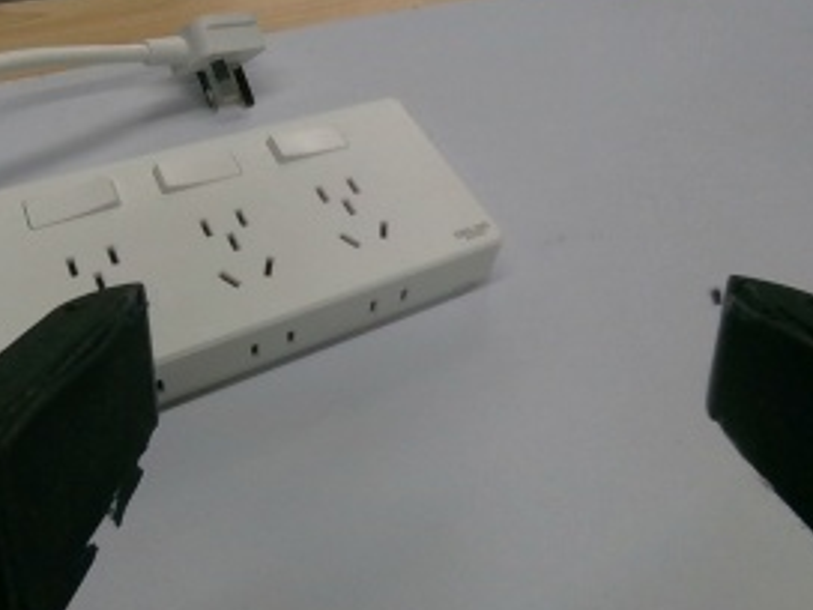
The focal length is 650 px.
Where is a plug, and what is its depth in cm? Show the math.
Location: (222, 37)
Edge pixels: (210, 102), (227, 17)
Span in the image = sqrt((227 - 210)^2 + (102 - 17)^2) = 87 px
Actual span ≈ 3.8 cm
Distance from the camera = focal length * actual span / span in the image = 650 * 3.8 / 87 = 28.4 cm
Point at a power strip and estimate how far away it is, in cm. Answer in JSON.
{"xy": [300, 228], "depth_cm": 22.7}
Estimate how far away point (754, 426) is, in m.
0.084
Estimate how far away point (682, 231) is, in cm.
28.9
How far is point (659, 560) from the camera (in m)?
0.198
